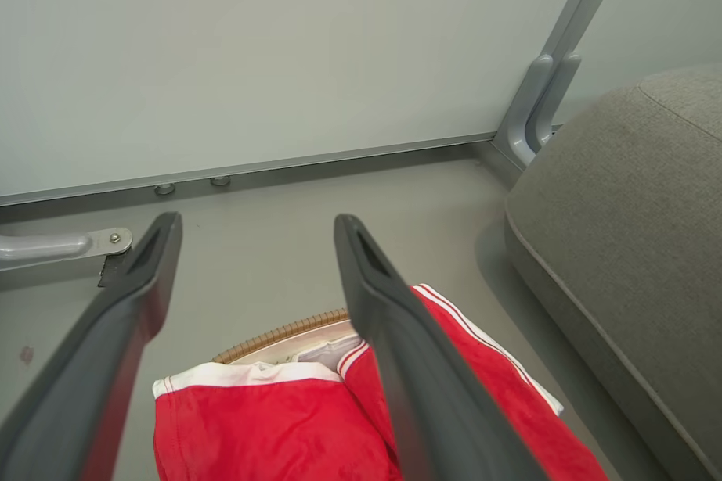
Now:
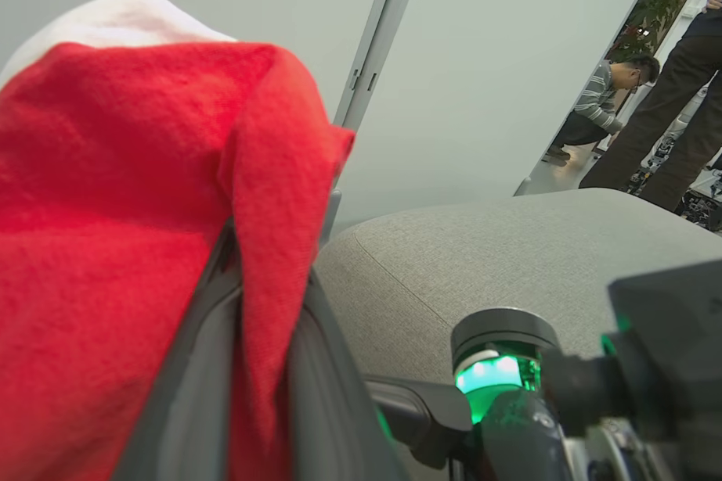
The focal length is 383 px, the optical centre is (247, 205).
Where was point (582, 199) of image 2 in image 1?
out of view
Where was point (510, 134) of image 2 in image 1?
out of view
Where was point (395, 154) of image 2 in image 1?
[669, 1]
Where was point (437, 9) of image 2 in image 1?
out of view
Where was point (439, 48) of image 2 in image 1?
out of view
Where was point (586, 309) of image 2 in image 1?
out of view
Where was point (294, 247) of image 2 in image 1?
moved
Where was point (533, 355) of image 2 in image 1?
out of view
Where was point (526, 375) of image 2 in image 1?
out of view
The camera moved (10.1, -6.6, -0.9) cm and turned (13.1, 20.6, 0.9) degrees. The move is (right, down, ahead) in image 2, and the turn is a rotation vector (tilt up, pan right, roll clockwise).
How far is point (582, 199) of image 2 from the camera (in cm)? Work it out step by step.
In image 1: out of view, so can't triangulate
Depth ≈ 78.5 cm
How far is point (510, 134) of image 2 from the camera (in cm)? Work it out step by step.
In image 1: out of view, so can't triangulate
Depth ≈ 109.7 cm
